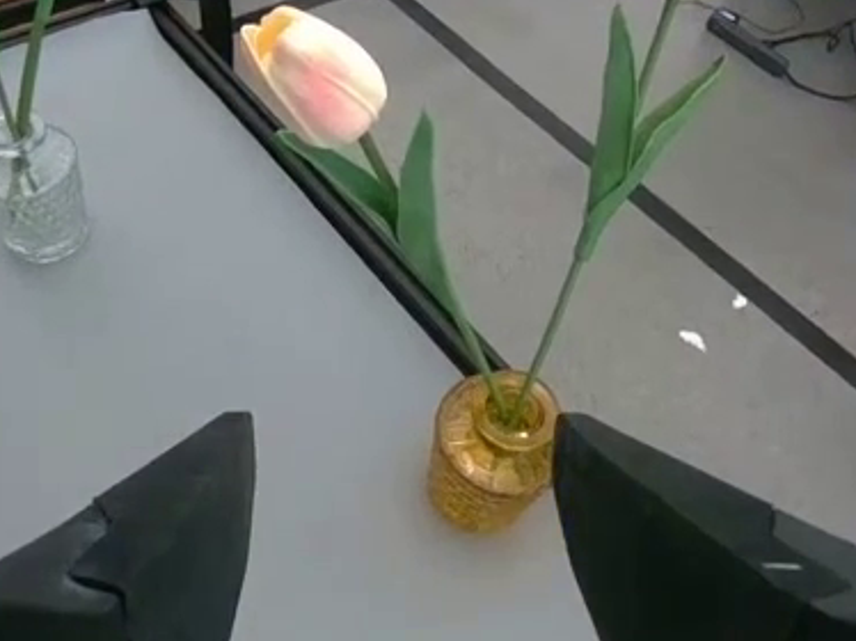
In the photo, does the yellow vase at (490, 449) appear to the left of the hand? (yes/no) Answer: no
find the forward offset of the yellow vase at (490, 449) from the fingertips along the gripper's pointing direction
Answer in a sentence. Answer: The yellow vase at (490, 449) is 23.0 cm ahead.
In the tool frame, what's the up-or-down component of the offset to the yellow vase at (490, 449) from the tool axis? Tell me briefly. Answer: About 14.0 cm down.
